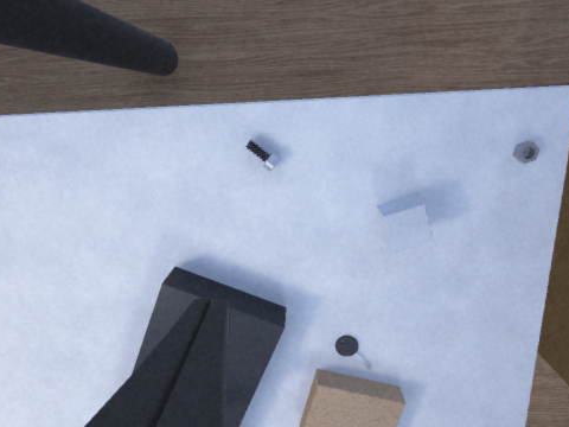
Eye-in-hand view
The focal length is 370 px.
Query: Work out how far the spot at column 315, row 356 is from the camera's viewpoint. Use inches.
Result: 17.9in
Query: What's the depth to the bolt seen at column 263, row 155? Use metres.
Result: 0.375m
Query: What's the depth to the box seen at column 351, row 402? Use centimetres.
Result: 43.7cm
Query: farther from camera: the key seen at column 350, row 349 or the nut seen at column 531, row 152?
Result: The key
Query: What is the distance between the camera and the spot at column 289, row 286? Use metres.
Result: 0.429m
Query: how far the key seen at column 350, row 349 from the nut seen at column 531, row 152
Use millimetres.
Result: 294mm
